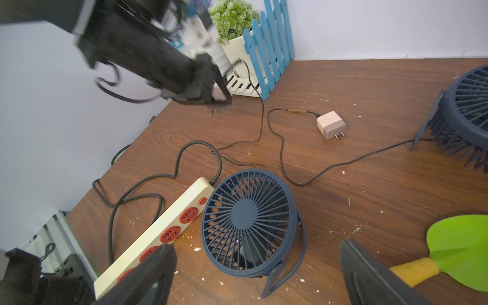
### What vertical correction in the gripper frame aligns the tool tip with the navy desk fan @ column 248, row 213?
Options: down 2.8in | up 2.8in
down 2.8in

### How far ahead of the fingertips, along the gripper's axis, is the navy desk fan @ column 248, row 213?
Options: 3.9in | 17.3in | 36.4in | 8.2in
3.9in

